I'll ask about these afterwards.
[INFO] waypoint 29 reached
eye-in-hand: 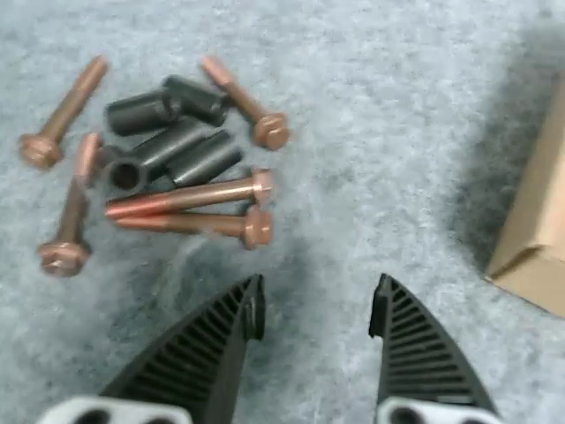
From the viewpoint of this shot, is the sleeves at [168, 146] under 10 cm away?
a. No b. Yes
a.

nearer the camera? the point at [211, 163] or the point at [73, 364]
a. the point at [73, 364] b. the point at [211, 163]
a.

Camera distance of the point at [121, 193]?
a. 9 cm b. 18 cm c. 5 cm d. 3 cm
b.

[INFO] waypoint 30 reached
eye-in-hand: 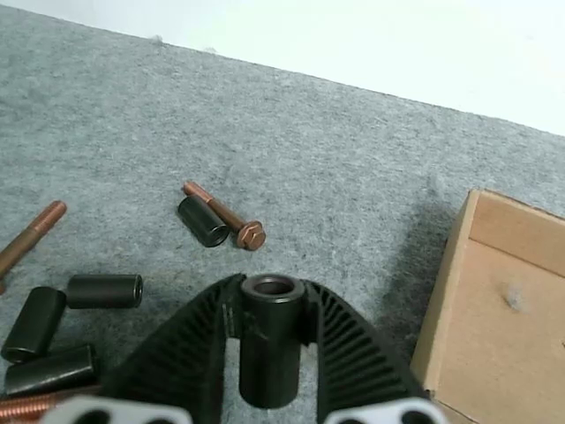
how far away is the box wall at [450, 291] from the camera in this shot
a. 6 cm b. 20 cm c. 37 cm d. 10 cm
b.

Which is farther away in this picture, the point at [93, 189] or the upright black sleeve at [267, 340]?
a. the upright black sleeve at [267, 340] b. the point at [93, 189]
b.

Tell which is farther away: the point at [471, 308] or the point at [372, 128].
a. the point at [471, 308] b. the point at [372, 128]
b.

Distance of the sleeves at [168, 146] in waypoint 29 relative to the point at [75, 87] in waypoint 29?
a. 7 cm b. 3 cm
a.

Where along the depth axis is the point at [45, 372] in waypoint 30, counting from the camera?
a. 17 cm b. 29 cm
a.

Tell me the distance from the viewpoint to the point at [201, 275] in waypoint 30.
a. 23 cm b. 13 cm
a.

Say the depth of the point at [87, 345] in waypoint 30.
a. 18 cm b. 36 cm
a.

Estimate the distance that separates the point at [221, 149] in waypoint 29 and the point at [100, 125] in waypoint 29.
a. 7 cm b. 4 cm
a.

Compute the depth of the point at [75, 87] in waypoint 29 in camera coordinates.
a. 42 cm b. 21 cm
b.

